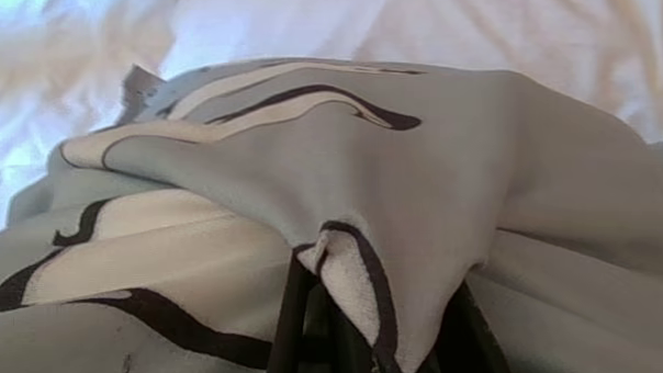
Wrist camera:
As far as I can tell, point (573, 27) is 0.67 m from the camera.
The depth of point (321, 36) is 0.70 m.
Of point (88, 77) and point (395, 35), nearest the camera position is point (395, 35).
The real-world distance between point (491, 54) and point (221, 32) is approximately 0.27 m.
